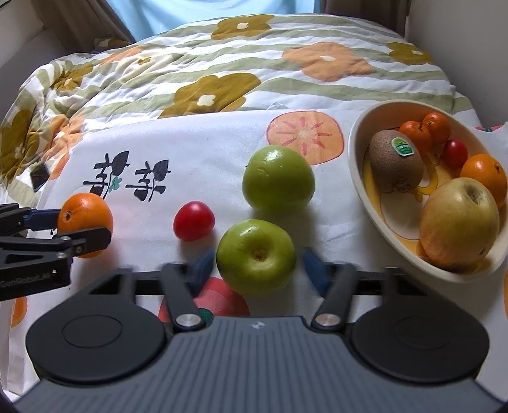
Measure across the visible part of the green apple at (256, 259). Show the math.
Physical span ≈ 4.2 cm
Opposite edges: (248, 219), (263, 293)
Span in the image = √((263 - 248)² + (293 - 219)²) = 76 px
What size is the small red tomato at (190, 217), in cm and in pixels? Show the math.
Physical span ≈ 3.0 cm
Opposite edges: (184, 204), (201, 238)
Span in the image = √((201 - 184)² + (238 - 204)²) = 38 px
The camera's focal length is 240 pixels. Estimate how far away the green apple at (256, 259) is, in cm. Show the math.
Distance from the camera = focal length · physical span / span in the image = 240 · 4.2 / 76 = 13.3 cm
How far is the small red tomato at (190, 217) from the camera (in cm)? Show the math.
Distance from the camera = focal length · physical span / span in the image = 240 · 3.0 / 38 = 18.9 cm
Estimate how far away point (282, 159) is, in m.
0.168
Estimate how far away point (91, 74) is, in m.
0.782
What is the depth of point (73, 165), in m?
0.264
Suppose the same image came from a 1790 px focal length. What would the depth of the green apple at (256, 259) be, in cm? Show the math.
Distance from the camera = focal length · physical span / span in the image = 1790 · 4.2 / 76 = 98.9 cm
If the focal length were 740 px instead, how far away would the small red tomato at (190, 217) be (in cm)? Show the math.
Distance from the camera = focal length · physical span / span in the image = 740 · 3.0 / 38 = 58.4 cm
